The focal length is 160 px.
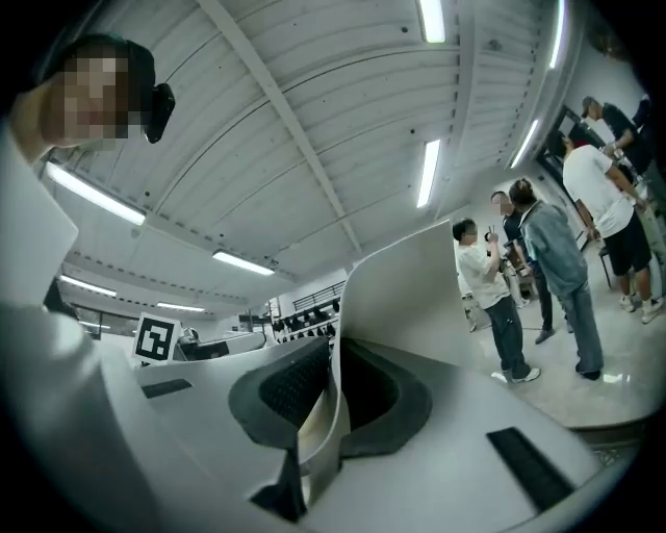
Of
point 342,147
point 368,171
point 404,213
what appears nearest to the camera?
point 342,147

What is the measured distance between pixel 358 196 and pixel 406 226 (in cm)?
196.3

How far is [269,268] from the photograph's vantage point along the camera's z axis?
9.049ft

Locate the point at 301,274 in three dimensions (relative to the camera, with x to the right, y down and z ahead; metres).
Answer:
(-0.912, 0.413, 4.304)

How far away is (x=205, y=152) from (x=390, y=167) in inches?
88.81

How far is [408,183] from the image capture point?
94.25 inches

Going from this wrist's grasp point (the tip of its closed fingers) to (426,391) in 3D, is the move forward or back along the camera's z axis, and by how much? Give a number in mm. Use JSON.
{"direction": "back", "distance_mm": 56}

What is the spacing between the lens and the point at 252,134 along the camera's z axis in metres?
1.138

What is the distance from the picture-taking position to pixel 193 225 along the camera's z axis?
1.711 metres

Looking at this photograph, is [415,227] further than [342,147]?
Yes

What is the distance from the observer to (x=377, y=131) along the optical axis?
1464mm

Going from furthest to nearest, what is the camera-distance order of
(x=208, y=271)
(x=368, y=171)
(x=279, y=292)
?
(x=279, y=292) > (x=208, y=271) > (x=368, y=171)

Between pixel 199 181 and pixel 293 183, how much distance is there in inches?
43.31

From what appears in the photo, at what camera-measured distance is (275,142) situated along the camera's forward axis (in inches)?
50.72

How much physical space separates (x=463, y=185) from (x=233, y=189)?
14.293ft

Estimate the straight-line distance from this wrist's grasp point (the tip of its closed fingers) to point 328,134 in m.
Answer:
1.861

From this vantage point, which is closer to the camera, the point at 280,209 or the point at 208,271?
the point at 280,209

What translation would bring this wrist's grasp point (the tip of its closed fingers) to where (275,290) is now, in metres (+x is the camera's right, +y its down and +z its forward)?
(-1.749, 0.889, 4.377)

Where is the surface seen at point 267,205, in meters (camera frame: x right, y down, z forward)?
(-0.892, -0.729, 1.971)

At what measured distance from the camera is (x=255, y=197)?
1777mm

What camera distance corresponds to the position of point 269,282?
4.074 m

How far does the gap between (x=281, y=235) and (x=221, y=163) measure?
1.511 metres

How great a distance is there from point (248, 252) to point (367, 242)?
107.33 inches

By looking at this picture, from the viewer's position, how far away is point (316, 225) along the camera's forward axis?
268.6cm

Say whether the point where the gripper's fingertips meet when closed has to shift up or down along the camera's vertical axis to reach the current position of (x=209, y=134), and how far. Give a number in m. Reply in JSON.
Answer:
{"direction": "up", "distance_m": 1.172}

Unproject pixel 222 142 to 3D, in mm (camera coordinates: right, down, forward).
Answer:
(-1040, -1094, 1070)

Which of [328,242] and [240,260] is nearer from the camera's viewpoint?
[240,260]
